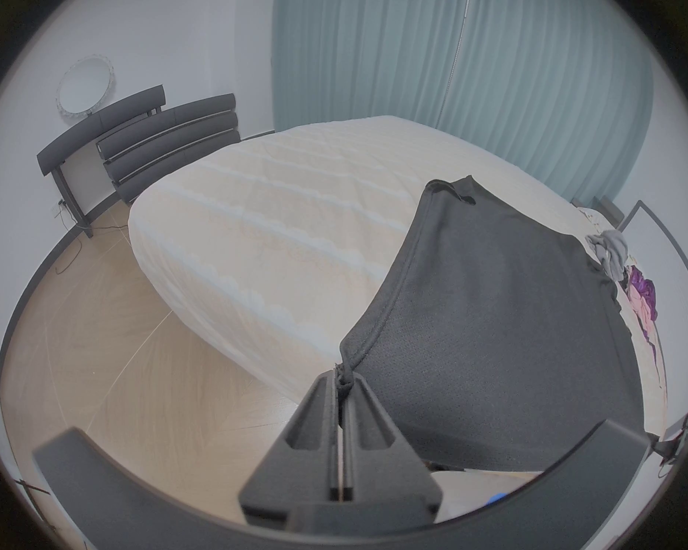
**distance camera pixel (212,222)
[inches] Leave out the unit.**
7.3

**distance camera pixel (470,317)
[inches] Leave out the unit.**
5.2

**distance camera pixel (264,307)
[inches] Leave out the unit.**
5.6

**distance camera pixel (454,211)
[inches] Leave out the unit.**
9.7

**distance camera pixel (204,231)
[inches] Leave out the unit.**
7.1

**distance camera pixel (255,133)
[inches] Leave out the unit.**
63.8

